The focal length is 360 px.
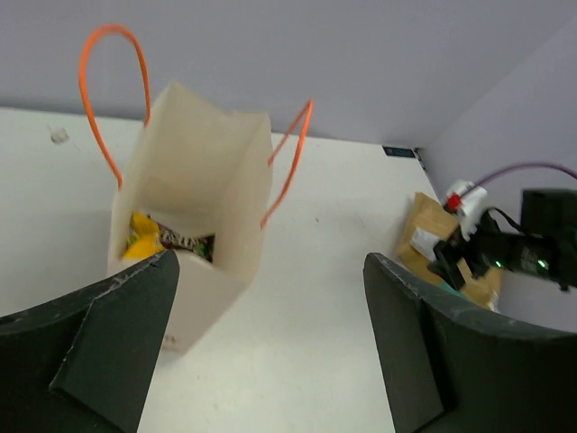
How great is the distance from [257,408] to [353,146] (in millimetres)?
617

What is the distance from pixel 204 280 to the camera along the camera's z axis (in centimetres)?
29.2

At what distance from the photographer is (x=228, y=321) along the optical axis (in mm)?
532

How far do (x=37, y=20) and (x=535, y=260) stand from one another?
72.4cm

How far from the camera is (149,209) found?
537 mm

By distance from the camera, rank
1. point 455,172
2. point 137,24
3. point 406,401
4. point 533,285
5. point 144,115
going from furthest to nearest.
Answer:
point 455,172
point 533,285
point 144,115
point 137,24
point 406,401

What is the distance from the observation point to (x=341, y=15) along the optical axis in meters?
0.571

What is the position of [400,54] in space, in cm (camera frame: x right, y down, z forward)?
(22.8, -31.7, 67.3)

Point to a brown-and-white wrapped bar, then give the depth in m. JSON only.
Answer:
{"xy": [187, 242], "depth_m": 0.515}

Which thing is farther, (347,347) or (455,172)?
(455,172)

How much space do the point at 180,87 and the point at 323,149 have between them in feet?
1.653

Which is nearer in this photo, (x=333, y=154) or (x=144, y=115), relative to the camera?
(x=144, y=115)

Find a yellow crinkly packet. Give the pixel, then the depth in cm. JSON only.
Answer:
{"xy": [140, 236], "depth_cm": 47.3}

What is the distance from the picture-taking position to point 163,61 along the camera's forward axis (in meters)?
0.570

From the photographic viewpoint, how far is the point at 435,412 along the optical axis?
8.0 centimetres

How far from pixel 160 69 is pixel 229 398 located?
1.700 feet

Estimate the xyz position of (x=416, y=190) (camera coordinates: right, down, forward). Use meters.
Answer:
(0.335, -0.073, 0.882)

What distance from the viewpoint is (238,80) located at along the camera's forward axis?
2.096 ft

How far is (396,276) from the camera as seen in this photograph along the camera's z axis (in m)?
0.111
